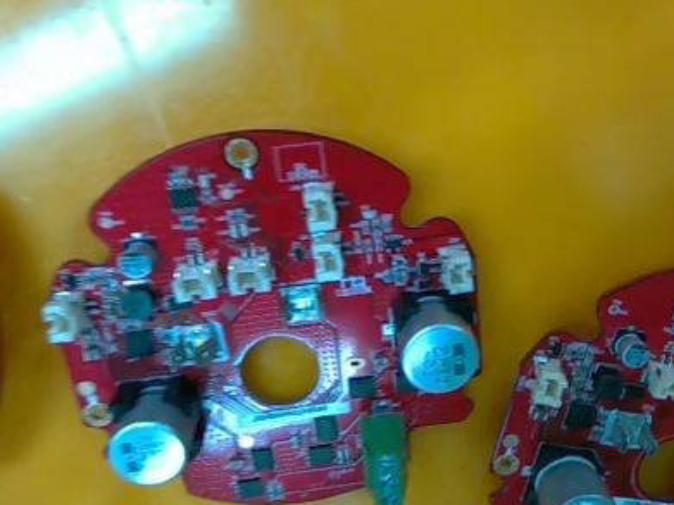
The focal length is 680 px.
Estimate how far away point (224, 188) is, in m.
0.137
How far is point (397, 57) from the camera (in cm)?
14.8
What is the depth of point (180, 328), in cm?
14.7
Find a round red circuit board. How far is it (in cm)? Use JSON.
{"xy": [276, 340], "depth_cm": 15.6}
